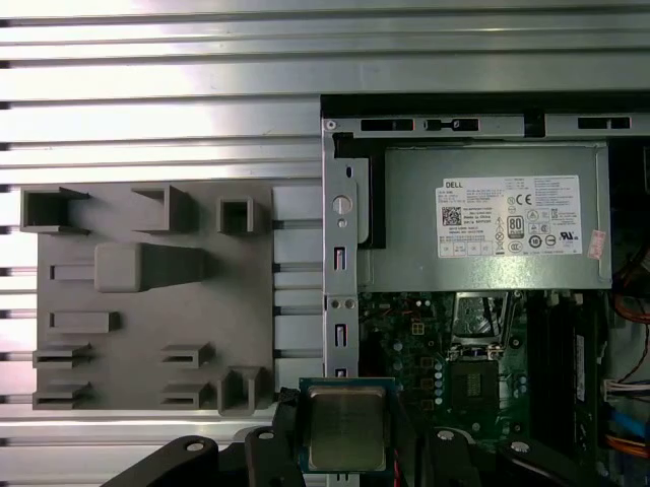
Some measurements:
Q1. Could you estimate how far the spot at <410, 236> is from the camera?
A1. Approximately 8.4 inches

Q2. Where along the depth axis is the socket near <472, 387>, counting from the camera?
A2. Approximately 13.8 inches

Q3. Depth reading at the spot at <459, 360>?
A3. Approximately 13.8 inches

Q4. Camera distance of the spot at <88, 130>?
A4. Approximately 15.1 inches

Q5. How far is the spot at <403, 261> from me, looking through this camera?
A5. Approximately 8.4 inches

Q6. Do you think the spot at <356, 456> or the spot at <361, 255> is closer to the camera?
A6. The spot at <356, 456>

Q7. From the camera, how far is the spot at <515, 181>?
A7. Approximately 8.4 inches

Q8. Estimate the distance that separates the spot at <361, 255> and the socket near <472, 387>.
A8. Approximately 8.3 inches

